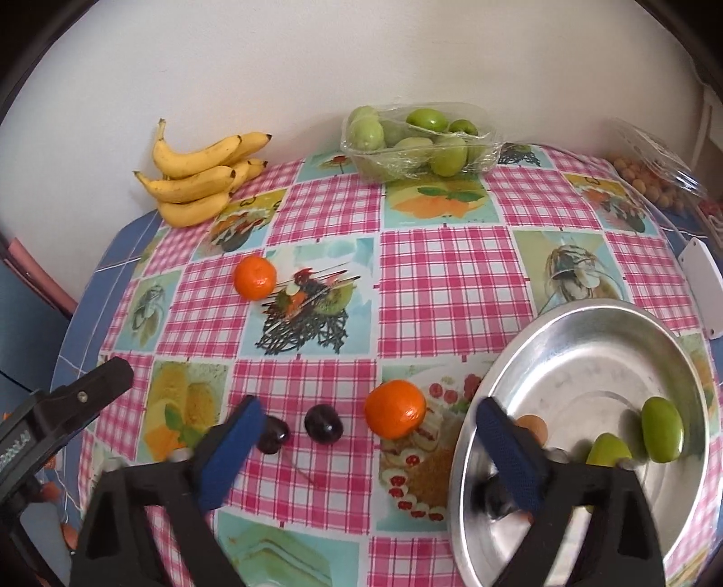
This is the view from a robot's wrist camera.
(1) Could you estimate how far the spot at (x=407, y=130) is from the camera in centimetres? No need to be exact.
Solution: approx. 26 cm
(2) Looking at this photo, what's the depth of the spot at (x=339, y=363) in centimetres? No need to be exact.
Solution: approx. 20 cm
(3) Let me know the depth of the spot at (x=448, y=149). Answer in centimetres. No need to be exact.
Solution: approx. 24 cm
